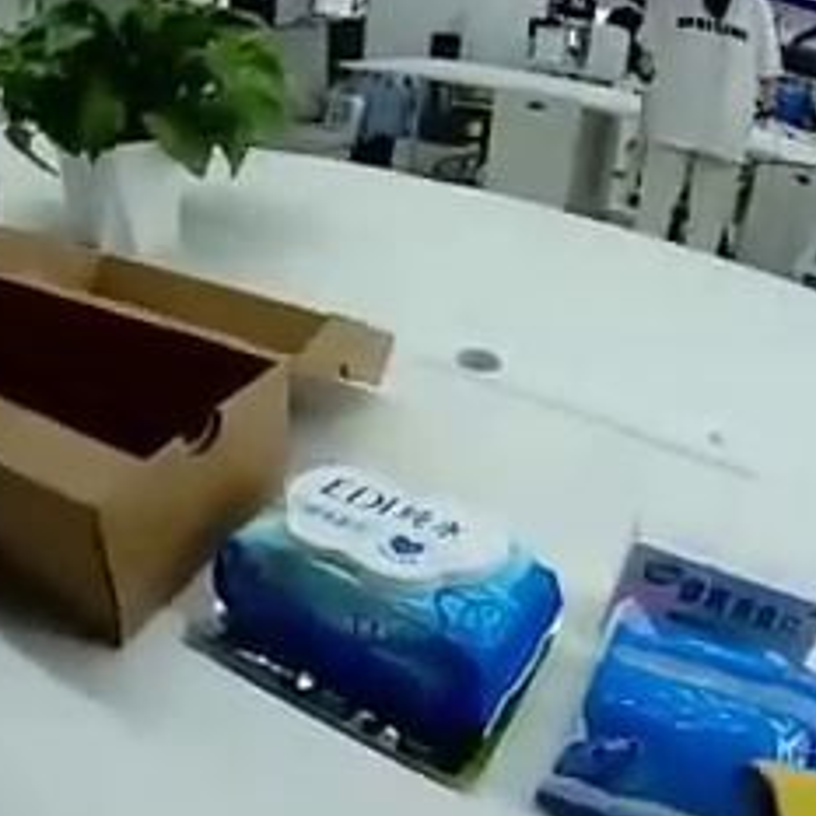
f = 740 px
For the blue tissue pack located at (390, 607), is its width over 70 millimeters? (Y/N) Y.
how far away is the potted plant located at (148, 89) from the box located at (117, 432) Roughly 42.1 centimeters.
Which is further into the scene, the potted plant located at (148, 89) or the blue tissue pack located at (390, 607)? The potted plant.
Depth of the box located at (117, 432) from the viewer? Roughly 49.4 centimeters.
